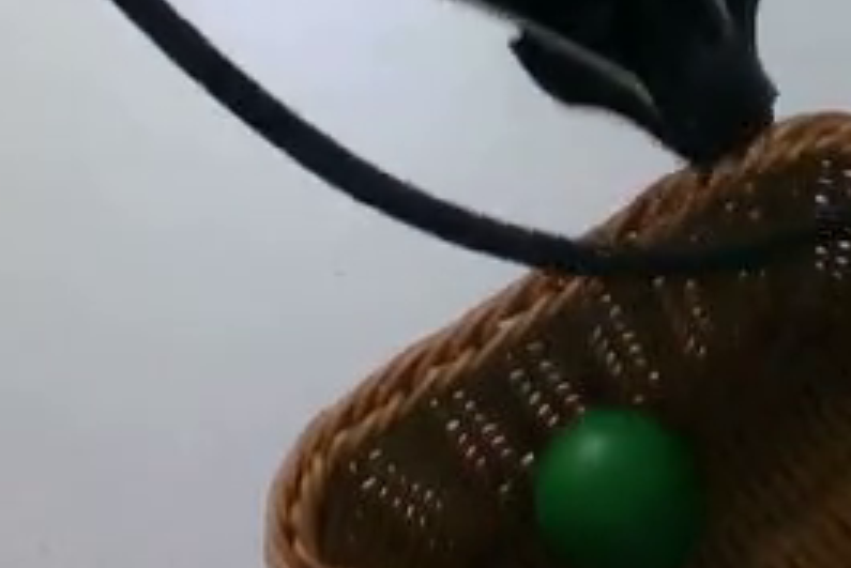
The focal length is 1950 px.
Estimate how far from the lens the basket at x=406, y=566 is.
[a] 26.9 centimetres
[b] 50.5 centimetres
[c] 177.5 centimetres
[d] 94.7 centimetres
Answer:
b
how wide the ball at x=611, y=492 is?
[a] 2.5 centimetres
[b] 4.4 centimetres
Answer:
b
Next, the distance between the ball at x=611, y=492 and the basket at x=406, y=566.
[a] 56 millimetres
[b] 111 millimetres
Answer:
a
